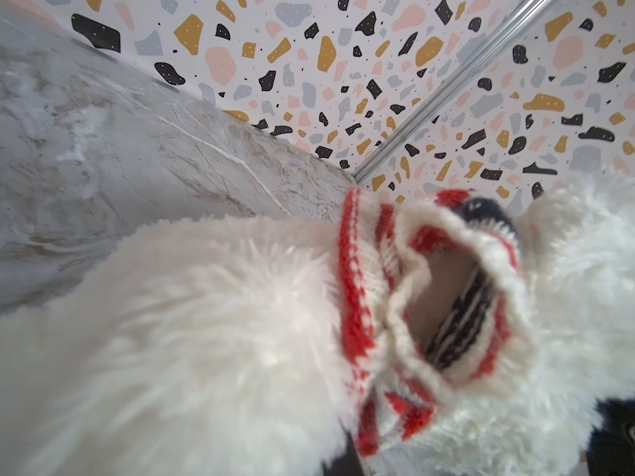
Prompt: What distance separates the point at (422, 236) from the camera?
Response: 3.5 inches.

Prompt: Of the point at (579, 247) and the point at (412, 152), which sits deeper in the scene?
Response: The point at (412, 152).

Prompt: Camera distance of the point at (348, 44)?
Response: 22.6 inches.

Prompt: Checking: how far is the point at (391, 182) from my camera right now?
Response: 33.3 inches.

